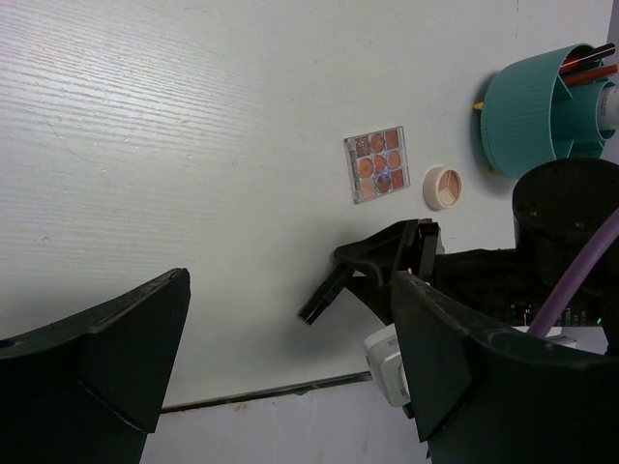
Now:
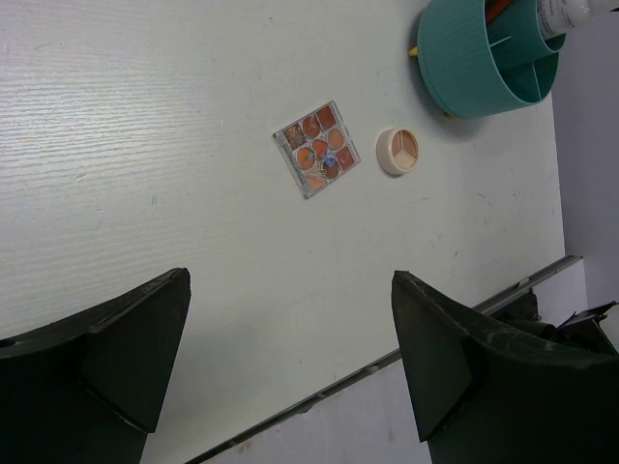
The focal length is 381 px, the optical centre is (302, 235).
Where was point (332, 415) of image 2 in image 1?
[321, 406]
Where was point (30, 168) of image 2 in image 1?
[148, 103]
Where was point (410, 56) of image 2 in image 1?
[474, 109]
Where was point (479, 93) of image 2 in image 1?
[528, 157]
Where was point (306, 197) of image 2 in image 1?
[355, 202]
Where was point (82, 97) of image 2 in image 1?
[206, 58]
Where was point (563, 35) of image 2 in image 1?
[612, 130]
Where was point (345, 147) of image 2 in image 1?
[400, 169]
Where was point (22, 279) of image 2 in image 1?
[112, 193]
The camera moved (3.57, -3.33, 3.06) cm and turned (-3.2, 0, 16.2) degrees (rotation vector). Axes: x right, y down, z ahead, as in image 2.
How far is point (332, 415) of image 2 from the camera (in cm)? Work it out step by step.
Match in image 1: (321, 406)
Lens distortion: small
With the camera's turn undone = (321, 406) rotated by (3.2, 0, -16.2) degrees = (364, 370)
Shift in y = 370 - 415 = -45 px
Pixels from centre = 370 - 235 = 135 px
Depth = (focal length * move down - pixels from centre * move ahead) / shift = (381 * (-3.33) - 135 * 3.06) / (-45) = (-1268.73 - 413.1) / (-45) = -1681.83 / (-45) = 37.4 cm
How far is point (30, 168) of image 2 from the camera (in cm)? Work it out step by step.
Match in image 1: (148, 103)
Lens distortion: small
With the camera's turn undone = (148, 103) rotated by (3.2, 0, -16.2) degrees = (111, 129)
Shift in x = 111 - 30 = 81 px
Pixels from centre = 111 - 302 = -191 px
Depth = (focal length * move right - pixels from centre * move ahead) / shift = (381 * 3.57 - (-191) * 3.06) / 81 = (1360.17 - (-584.46)) / 81 = 1944.63 / 81 = 24.0 cm
